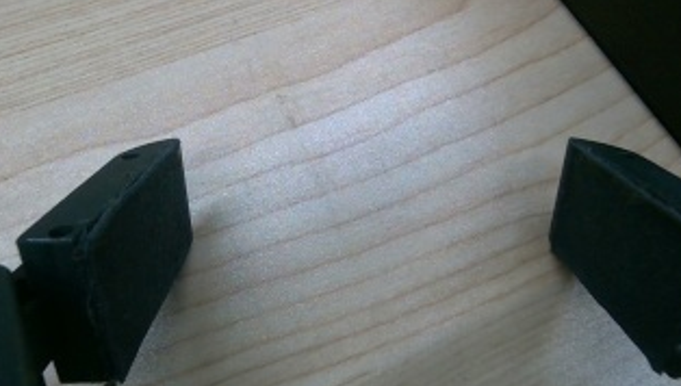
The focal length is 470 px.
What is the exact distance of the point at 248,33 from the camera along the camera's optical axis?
12.3 centimetres

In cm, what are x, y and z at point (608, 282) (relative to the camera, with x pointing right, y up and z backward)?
(4.5, -1.5, -7.9)

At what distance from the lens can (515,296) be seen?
0.097m

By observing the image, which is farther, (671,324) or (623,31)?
(623,31)

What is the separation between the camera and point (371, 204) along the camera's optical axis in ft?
0.342

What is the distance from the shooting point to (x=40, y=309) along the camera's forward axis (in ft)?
0.205

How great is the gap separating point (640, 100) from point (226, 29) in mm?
107

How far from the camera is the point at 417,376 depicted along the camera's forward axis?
0.298ft

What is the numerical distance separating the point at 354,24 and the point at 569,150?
0.065 m

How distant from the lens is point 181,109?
0.114 m

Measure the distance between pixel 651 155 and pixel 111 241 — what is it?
115 mm

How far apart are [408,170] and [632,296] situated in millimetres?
50

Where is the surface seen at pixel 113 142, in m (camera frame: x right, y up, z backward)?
(-0.053, 0.012, -0.110)

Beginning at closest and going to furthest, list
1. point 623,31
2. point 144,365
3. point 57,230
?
point 57,230 → point 144,365 → point 623,31

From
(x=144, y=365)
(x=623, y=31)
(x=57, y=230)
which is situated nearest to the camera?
(x=57, y=230)

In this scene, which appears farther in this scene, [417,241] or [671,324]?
[417,241]

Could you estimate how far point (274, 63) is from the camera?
0.390 feet

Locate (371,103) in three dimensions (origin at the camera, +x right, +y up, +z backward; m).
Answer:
(0.008, 0.022, -0.115)

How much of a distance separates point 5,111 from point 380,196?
93 millimetres

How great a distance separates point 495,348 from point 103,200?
0.248 ft

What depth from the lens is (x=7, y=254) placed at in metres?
0.099

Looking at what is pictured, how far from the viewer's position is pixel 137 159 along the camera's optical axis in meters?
0.082

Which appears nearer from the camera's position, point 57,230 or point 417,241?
point 57,230
